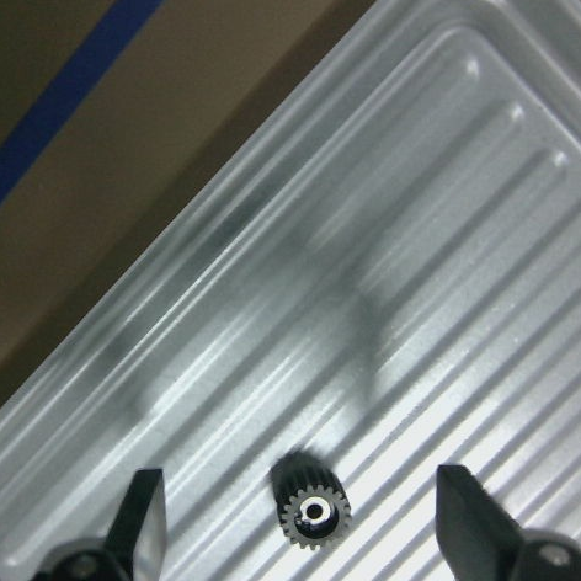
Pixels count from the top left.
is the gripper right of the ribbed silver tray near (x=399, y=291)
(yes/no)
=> no
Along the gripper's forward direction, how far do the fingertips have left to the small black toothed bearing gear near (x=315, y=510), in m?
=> The small black toothed bearing gear near (x=315, y=510): 0.012 meters.
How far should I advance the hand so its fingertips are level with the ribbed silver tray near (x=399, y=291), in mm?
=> The ribbed silver tray near (x=399, y=291): 14 millimeters.
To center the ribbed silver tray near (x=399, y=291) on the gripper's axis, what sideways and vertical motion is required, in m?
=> The sideways and vertical offset from the gripper's axis to the ribbed silver tray near (x=399, y=291) is 0.030 meters to the right and 0.056 meters up.
